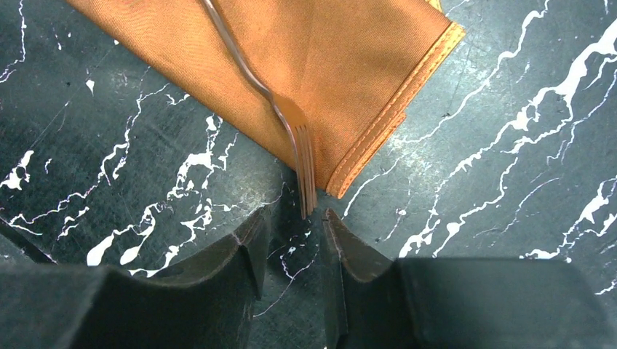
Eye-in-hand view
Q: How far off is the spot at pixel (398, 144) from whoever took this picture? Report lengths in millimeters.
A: 175 millimeters
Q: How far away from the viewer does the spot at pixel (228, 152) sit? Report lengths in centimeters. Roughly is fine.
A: 18 centimeters
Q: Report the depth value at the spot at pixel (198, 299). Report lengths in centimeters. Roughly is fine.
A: 6 centimeters
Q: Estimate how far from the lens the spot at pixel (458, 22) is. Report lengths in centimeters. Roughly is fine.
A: 17 centimeters
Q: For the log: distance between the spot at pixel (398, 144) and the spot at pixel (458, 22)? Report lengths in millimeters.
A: 71 millimeters
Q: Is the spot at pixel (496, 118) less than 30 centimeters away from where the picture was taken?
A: yes
